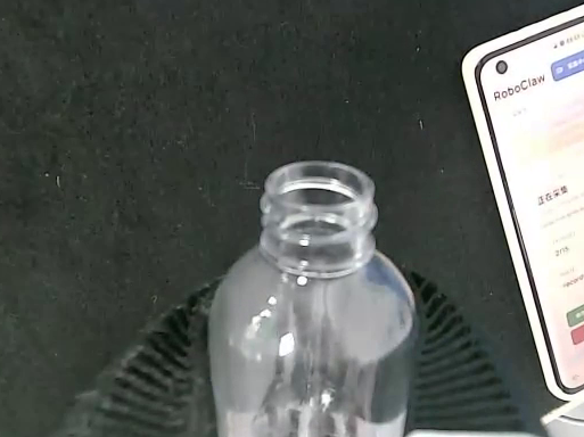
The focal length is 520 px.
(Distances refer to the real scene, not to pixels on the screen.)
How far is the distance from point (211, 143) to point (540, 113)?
0.404ft

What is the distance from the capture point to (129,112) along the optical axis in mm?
175

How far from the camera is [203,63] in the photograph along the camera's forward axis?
0.578 ft

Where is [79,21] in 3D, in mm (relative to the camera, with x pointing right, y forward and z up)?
(-68, 168, 63)

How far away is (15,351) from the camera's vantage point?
18.4 cm

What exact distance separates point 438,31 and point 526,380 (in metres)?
0.149

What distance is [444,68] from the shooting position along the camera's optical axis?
7.45 inches

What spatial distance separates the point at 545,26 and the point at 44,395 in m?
0.226

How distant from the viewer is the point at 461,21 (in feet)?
0.614

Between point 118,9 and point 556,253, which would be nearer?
point 118,9

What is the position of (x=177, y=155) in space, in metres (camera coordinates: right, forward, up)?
(-0.040, 0.180, 0.022)

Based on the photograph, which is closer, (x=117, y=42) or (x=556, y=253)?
(x=117, y=42)

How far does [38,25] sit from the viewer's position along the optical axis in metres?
0.166

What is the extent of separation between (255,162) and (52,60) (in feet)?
0.236

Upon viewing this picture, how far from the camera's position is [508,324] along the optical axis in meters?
0.213

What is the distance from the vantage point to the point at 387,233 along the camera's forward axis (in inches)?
7.82

